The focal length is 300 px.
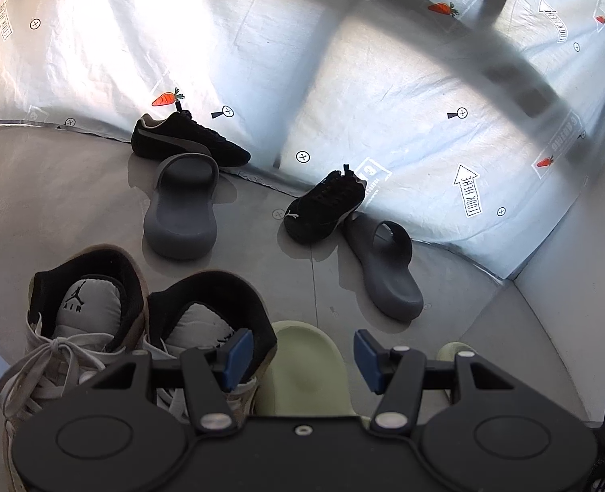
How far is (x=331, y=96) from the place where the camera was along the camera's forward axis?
54.6 cm

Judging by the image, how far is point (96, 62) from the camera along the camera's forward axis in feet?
1.48

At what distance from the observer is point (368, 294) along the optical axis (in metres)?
0.45

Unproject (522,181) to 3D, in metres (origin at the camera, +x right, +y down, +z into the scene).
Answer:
(0.571, -0.175, 0.616)

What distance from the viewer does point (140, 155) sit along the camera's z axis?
0.51 m

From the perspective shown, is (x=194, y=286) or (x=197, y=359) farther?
(x=194, y=286)

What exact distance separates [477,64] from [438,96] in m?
0.13

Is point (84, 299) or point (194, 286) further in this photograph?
point (194, 286)

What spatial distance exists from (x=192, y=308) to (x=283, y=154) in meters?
0.48

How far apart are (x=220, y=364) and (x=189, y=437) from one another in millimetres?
43

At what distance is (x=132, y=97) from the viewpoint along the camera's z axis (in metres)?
0.52

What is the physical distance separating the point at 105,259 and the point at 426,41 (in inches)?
25.22

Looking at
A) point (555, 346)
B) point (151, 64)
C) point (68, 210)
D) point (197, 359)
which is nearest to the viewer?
point (197, 359)

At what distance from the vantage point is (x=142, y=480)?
1.45 inches

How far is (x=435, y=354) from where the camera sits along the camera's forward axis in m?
0.40

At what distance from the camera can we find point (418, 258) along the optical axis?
0.64 meters

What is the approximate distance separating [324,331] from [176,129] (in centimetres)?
44.1

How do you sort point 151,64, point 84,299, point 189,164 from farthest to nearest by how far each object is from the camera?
point 151,64 > point 189,164 > point 84,299

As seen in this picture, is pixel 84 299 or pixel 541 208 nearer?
pixel 84 299

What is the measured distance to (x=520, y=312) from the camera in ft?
2.25

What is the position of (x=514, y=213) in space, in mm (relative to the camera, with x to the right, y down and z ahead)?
(587, -99, 678)

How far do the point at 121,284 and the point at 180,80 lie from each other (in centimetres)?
51.8

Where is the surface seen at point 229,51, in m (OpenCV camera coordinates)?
(-0.140, -0.373, 0.474)
